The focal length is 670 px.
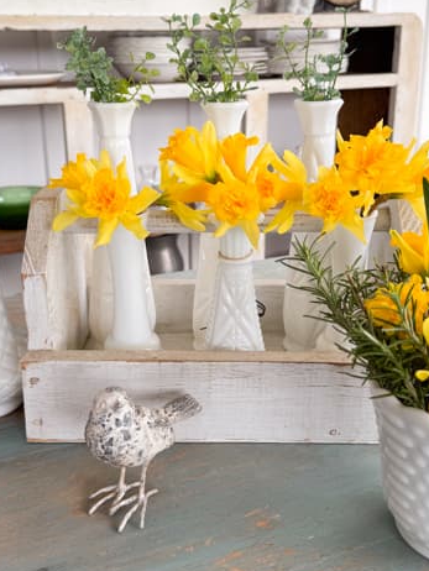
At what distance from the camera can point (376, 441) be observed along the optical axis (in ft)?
2.25

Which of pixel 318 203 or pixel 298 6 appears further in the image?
pixel 298 6

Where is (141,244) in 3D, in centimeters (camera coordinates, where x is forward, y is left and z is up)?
(70, 8, 4)

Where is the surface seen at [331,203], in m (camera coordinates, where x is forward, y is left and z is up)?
(0.59, -0.10, 0.07)

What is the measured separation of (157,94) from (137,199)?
1210 mm

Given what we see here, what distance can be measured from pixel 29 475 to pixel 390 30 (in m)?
1.82

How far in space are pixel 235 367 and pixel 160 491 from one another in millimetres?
132

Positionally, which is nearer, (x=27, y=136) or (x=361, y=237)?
(x=361, y=237)

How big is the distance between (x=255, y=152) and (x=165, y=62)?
36 cm

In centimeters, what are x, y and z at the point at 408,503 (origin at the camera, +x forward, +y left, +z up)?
(53, -15, -16)

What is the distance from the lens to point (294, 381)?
0.66 m

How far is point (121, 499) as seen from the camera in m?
0.60

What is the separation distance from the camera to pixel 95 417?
22.2 inches

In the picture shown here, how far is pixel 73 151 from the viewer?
177 centimetres

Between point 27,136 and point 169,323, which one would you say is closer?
point 169,323

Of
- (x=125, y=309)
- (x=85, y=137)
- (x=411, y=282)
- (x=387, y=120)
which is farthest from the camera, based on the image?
(x=387, y=120)

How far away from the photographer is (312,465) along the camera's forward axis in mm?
654

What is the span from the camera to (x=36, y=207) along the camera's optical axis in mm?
736

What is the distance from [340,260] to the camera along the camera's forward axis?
2.30 ft

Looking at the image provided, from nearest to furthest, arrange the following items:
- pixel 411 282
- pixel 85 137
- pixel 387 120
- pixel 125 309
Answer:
pixel 411 282 < pixel 125 309 < pixel 85 137 < pixel 387 120

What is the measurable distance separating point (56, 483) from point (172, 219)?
0.92 feet

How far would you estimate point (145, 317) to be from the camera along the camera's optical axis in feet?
2.37

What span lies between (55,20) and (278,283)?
1041mm
